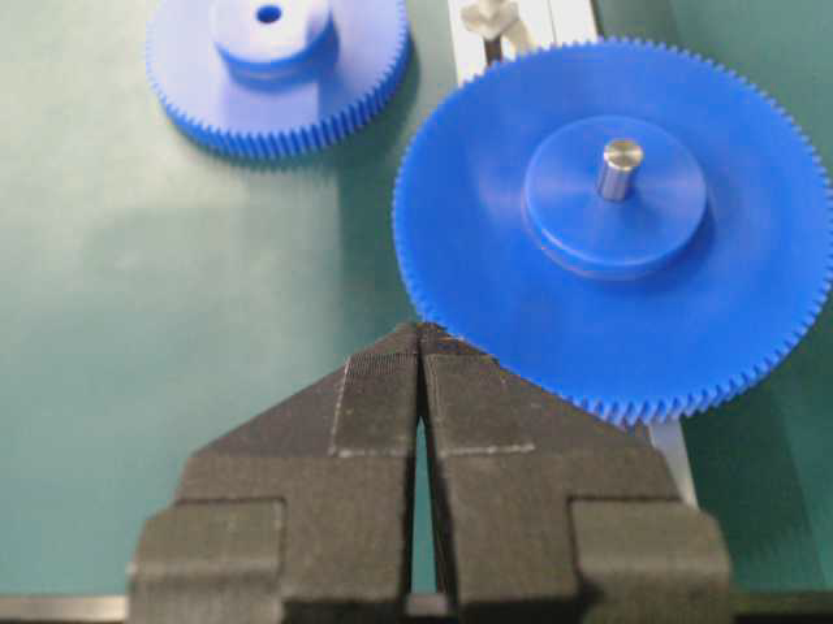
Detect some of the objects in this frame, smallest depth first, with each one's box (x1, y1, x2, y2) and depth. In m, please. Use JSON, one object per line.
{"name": "metal shaft", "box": [597, 139, 644, 202], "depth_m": 0.262}
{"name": "blue plastic gear", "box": [393, 39, 833, 424], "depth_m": 0.271}
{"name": "silver metal rail", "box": [448, 0, 698, 507], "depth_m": 0.365}
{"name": "blue plastic gear", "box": [146, 0, 410, 160], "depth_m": 0.370}

